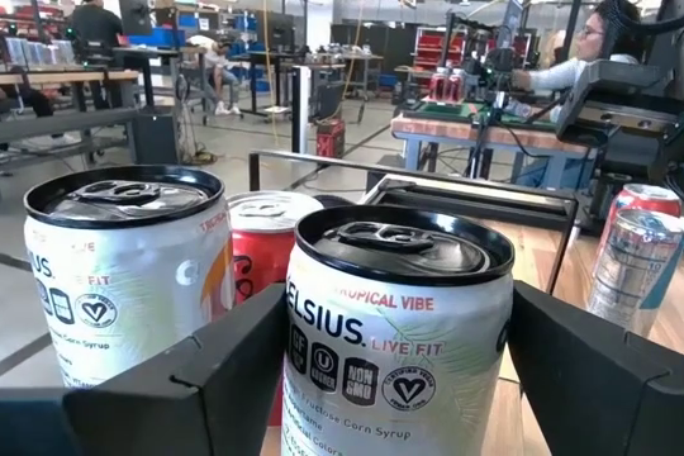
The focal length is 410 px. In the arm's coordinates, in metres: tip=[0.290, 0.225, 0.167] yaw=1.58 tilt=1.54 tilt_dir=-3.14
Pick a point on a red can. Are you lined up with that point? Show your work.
Red can: pixel (256, 234)
Spot straight below the gripper: (397, 303)
Gap right in the image ≈ -0.056 m
Gap up in the image ≈ 0.078 m
Image right, in the arm's axes = (cos(yaw), sin(yaw)) = (cos(1.58), sin(1.58)) = (-0.009, 1.000)
Image up, in the arm's axes = (-sin(yaw), cos(yaw)) = (-1.000, -0.009)
Move = gap right × image right + gap up × image up = -0.056 × (-0.009, 1.000) + 0.078 × (-1.000, -0.009) = (-0.077, -0.057) m
Target = tip + move = (0.290, 0.225) + (-0.077, -0.057) = (0.213, 0.168) m
Distance to move = √((-0.077)² + (-0.057)²) = 0.096 m
Lined up (within 0.02 m)? 0.096 ≥ 0.02, so no
